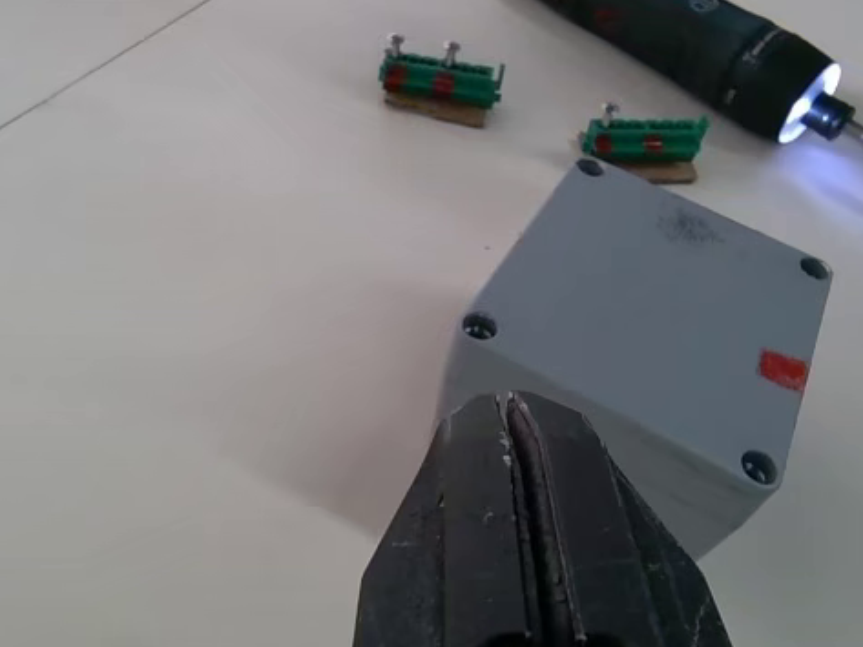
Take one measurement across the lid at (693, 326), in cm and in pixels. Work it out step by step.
Actual size ≈ 6.8 cm
Endpoints: (522, 238), (805, 384)
Size in the image = √((805 − 522)² + (384 − 238)²) = 318 px
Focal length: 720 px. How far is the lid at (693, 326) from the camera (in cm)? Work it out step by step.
Depth = focal length × actual size ÷ size in the image = 720 × 6.8 ÷ 318 = 15.4 cm
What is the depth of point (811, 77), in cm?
28.2
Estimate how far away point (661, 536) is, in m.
0.067
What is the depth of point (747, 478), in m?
0.134
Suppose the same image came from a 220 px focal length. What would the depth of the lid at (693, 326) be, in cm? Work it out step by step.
Depth = focal length × actual size ÷ size in the image = 220 × 6.8 ÷ 318 = 4.7 cm
